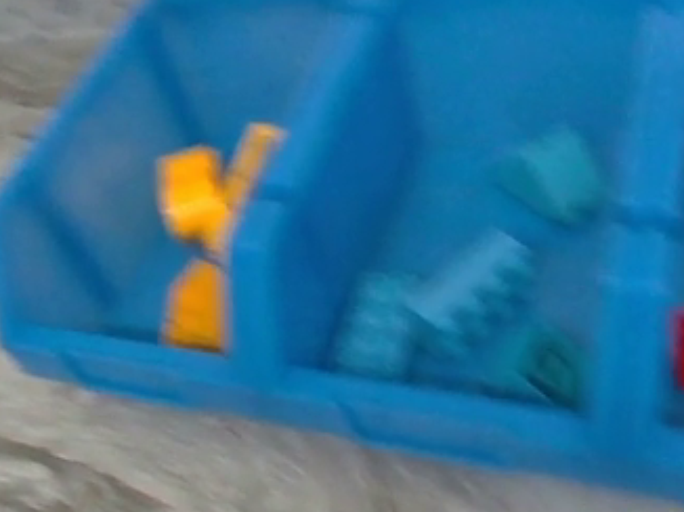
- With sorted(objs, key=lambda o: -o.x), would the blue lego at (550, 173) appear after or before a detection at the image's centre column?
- before
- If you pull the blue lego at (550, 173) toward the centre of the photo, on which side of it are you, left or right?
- left
